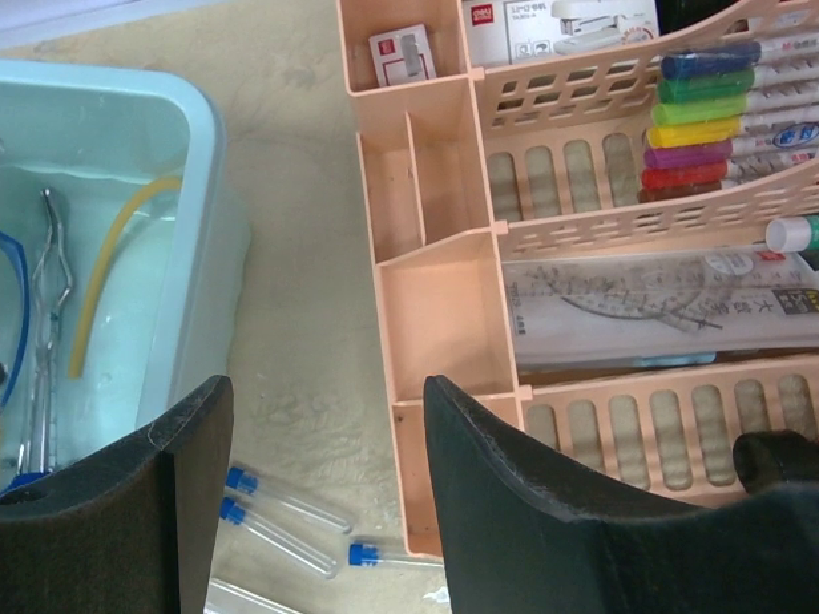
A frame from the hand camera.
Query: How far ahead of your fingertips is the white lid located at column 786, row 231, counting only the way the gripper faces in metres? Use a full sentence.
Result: The approach-axis offset between the TCP and the white lid located at column 786, row 231 is 0.161 m.
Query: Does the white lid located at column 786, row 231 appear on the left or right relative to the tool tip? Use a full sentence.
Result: In this image, the white lid located at column 786, row 231 sits on the gripper's right.
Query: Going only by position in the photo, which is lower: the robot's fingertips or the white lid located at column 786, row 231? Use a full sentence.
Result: The robot's fingertips are lower in the photo.
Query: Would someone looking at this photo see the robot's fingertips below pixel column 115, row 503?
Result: No.
